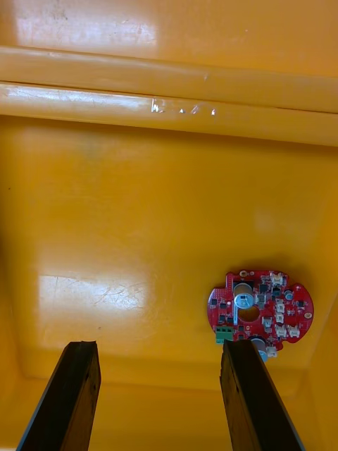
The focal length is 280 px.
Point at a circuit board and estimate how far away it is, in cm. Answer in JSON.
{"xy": [271, 311], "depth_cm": 24.4}
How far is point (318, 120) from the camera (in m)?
0.136
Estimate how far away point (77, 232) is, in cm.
23.1
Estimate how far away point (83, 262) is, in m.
0.242
